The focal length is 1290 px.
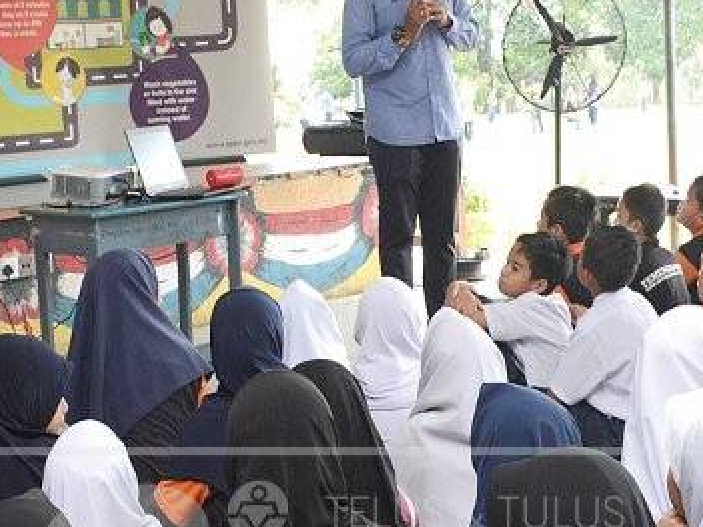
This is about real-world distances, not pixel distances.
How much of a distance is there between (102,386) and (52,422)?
0.31m

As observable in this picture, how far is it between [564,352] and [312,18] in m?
10.3

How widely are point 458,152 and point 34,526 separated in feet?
10.9

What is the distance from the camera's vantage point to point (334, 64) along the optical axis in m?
12.9

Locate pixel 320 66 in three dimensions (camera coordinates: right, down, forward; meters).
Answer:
(-0.31, -1.97, 13.00)

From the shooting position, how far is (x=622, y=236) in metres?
3.41

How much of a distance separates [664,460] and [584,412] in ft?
2.31

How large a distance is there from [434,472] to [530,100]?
3.79 metres

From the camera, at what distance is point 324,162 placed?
265 inches

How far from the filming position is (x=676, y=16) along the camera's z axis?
719 centimetres

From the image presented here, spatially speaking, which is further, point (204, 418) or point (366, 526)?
point (204, 418)

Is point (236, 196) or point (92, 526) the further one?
point (236, 196)

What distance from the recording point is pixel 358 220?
682cm

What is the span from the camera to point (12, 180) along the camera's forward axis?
20.1ft

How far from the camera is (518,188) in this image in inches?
485

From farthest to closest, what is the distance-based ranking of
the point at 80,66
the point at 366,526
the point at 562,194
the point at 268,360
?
the point at 80,66 → the point at 562,194 → the point at 268,360 → the point at 366,526

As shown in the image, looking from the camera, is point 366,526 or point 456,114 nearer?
point 366,526

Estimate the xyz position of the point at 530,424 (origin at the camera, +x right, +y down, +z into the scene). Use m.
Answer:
(0.34, 0.31, 2.46)

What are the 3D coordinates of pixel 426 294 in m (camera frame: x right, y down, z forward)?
(0.28, 0.11, 4.75)

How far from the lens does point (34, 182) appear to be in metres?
6.18

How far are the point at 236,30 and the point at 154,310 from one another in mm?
3594

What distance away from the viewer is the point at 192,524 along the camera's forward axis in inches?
106

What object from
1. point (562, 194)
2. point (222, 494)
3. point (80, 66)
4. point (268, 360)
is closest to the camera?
point (222, 494)
